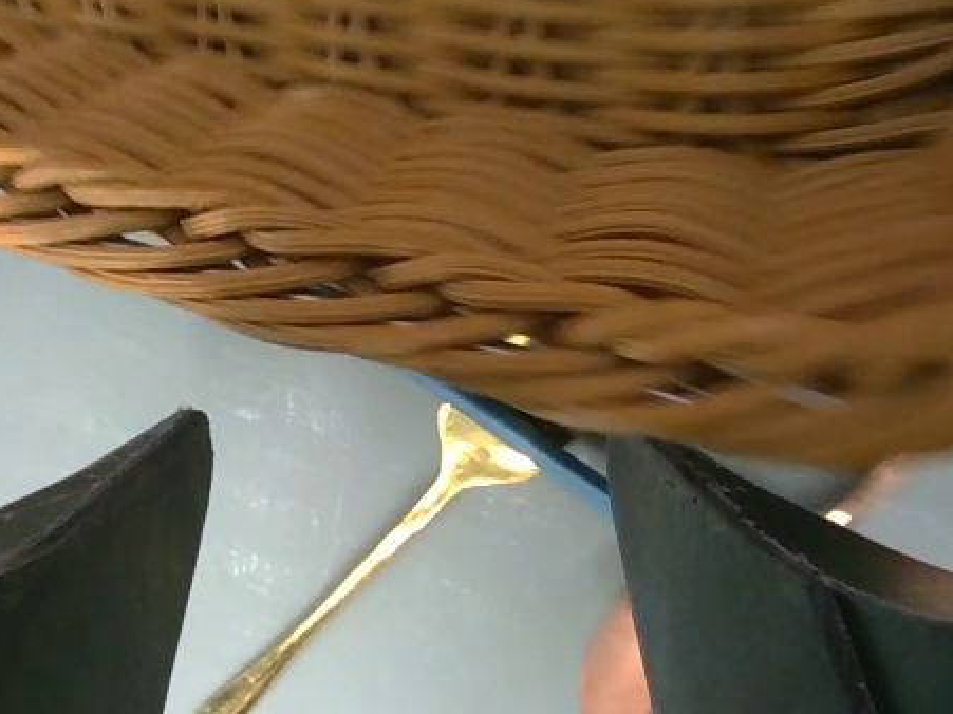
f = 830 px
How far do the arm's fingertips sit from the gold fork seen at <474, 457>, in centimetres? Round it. 3 cm
